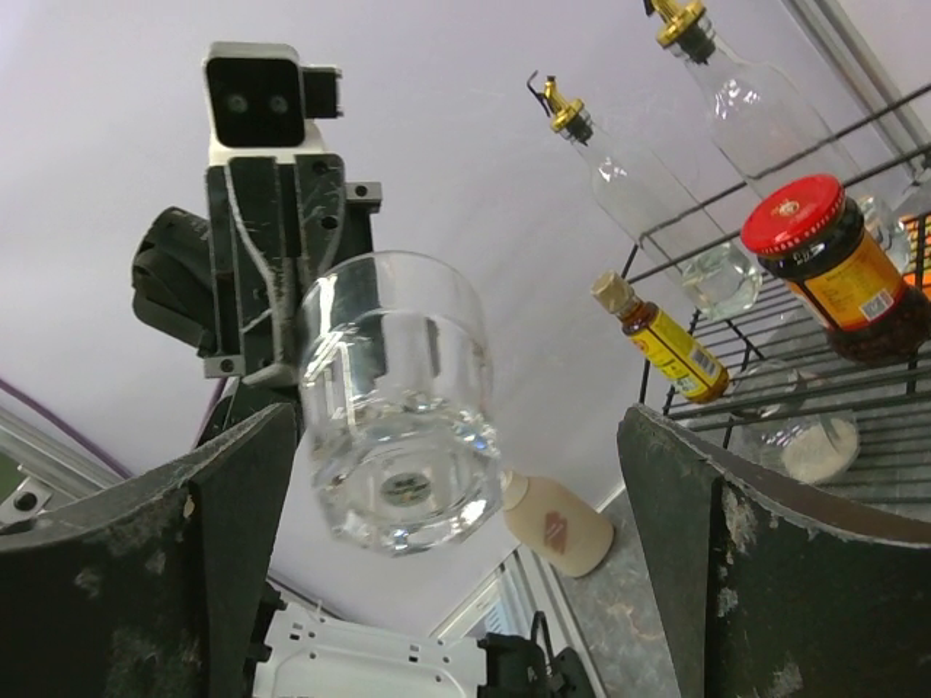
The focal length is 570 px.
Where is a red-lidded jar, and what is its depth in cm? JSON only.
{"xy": [806, 236], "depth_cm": 35.3}
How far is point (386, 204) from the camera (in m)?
0.680
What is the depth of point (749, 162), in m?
0.421
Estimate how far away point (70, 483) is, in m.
0.706
